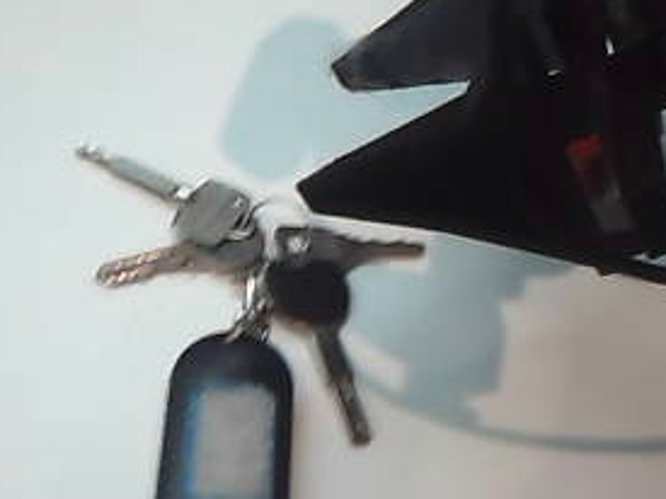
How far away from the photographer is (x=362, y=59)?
0.31m

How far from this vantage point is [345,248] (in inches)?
14.29

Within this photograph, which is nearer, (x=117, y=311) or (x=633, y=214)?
(x=633, y=214)

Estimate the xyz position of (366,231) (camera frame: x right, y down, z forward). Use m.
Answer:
(0.011, -0.006, 0.369)

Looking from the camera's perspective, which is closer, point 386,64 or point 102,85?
point 386,64

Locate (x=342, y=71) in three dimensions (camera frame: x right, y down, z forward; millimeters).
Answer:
(3, -52, 319)

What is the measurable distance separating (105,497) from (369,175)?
0.11 m

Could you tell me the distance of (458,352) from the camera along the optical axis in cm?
34.7

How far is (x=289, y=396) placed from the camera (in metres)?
0.32

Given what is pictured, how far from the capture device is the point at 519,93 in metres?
0.25

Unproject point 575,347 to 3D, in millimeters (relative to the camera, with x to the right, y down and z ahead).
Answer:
(78, 31, 355)

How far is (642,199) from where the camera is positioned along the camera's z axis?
0.778 ft

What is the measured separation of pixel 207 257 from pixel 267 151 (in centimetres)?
5.3

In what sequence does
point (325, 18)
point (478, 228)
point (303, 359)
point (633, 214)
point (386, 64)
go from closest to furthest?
1. point (633, 214)
2. point (478, 228)
3. point (386, 64)
4. point (303, 359)
5. point (325, 18)

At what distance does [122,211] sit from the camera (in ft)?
1.18

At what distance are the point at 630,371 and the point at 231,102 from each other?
16.5 centimetres

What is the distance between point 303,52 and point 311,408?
14.8 centimetres

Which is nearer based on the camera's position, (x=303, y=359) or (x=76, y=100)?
(x=303, y=359)

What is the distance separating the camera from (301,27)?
42.1 centimetres

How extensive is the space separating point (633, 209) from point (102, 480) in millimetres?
162

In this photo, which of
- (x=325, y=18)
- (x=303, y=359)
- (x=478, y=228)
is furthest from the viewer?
(x=325, y=18)

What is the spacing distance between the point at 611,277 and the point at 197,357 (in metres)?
0.15

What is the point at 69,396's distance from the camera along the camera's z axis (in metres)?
0.32
